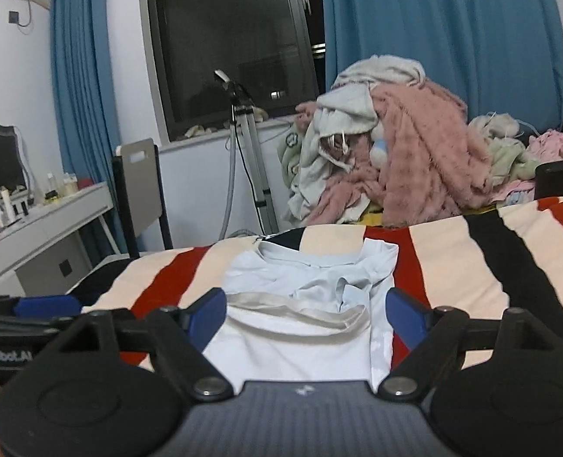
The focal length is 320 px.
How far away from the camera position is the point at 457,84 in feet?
4.473

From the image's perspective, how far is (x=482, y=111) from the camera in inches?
54.18

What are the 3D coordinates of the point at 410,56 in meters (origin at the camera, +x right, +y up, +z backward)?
(0.639, 0.867, -1.363)

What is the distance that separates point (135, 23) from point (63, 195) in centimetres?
112.3

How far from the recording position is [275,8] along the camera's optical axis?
5.004 ft

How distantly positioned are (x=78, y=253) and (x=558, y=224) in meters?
2.332

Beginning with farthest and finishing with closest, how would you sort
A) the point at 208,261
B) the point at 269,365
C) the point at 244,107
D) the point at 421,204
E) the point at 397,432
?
the point at 244,107, the point at 421,204, the point at 208,261, the point at 269,365, the point at 397,432

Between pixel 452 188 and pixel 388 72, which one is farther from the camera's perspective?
pixel 388 72

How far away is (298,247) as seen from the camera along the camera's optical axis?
602mm

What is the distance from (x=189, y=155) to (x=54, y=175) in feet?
3.095

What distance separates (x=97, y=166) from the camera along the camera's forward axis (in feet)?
5.834

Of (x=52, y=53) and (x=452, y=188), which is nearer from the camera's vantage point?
(x=452, y=188)

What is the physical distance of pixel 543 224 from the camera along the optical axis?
0.477 metres

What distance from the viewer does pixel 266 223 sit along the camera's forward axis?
5.102ft

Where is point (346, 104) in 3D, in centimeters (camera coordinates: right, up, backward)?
(23.8, 46.1, -111.8)

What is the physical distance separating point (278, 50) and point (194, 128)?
0.669m

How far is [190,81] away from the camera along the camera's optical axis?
1.745 m

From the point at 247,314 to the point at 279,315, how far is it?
38mm

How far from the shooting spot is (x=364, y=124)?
43.10 inches

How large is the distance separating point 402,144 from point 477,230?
52.8 cm

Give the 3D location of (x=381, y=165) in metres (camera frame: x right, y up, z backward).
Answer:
(0.353, 0.222, -1.094)

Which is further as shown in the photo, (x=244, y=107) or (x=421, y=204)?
(x=244, y=107)

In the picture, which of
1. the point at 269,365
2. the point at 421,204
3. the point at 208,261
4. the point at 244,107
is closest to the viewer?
the point at 269,365
